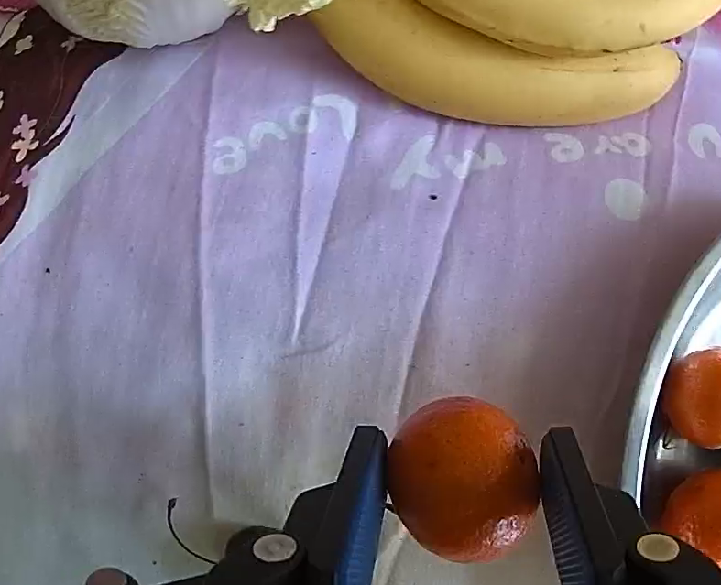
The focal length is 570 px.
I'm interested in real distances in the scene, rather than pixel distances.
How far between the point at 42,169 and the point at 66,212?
0.078 ft

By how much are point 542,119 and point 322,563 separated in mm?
184

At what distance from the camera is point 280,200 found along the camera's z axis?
0.198 m

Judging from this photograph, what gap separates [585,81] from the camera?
7.62 inches

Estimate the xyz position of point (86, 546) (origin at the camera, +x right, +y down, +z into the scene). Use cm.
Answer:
(-10.3, 8.9, 17.1)

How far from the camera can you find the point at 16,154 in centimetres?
19.9

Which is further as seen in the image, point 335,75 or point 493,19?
point 335,75

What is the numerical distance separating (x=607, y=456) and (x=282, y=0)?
185 millimetres

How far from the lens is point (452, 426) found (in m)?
0.115

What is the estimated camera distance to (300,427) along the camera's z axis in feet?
0.606

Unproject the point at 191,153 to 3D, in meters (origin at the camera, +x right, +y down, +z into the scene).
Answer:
(-0.064, -0.051, 0.199)

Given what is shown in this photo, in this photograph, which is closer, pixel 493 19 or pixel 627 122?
pixel 493 19

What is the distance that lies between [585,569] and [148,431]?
152mm

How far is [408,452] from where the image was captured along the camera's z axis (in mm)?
115

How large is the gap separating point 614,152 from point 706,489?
0.139 meters

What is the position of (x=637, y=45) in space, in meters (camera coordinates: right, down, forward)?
(0.097, -0.091, 0.171)

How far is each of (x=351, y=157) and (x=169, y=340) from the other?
0.092 meters

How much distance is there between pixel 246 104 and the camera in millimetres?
203

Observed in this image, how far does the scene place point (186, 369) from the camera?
0.608ft

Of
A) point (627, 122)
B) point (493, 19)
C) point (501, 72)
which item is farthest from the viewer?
point (627, 122)

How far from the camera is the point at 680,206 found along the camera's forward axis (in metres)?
0.202

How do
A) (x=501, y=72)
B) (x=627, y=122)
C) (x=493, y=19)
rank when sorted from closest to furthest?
(x=493, y=19) < (x=501, y=72) < (x=627, y=122)

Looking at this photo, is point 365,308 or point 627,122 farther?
point 627,122
